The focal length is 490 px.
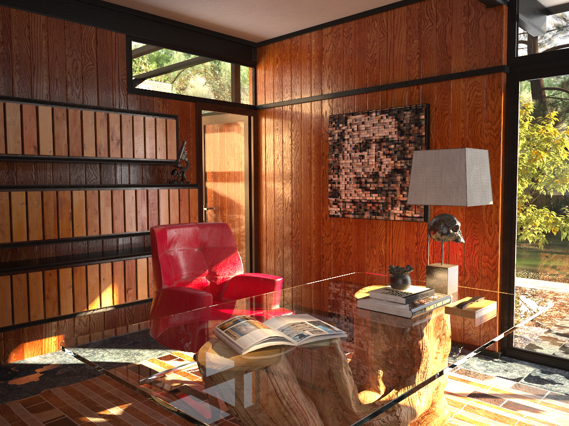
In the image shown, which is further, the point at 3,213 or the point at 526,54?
the point at 526,54

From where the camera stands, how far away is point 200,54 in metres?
4.39

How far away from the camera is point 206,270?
10.1 feet

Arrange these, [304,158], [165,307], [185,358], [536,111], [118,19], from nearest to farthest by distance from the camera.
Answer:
[185,358]
[165,307]
[536,111]
[118,19]
[304,158]

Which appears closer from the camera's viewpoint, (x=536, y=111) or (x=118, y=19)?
(x=536, y=111)

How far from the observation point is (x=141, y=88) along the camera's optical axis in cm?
399

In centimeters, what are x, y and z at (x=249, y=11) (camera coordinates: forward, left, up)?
(394, 28, 161)

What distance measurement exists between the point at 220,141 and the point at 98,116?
1.84 m

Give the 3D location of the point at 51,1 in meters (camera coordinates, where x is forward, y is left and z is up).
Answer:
(3.44, 1.63, 1.48)

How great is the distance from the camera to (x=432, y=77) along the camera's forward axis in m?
3.58

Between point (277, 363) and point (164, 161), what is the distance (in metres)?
2.58

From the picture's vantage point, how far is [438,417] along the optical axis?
2.40 m

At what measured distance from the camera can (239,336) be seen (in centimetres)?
175

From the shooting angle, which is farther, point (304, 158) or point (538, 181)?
point (304, 158)

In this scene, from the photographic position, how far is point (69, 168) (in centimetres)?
358

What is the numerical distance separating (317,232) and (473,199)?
2173mm

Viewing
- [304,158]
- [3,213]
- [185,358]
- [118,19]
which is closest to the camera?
[185,358]

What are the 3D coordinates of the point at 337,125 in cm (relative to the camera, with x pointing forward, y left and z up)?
(413, -44, 74)

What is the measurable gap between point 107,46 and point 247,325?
9.28 ft

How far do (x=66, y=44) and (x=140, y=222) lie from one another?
1.38 meters

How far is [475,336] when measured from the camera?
1824mm

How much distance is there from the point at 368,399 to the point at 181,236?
1.97 meters

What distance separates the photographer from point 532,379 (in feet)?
9.84
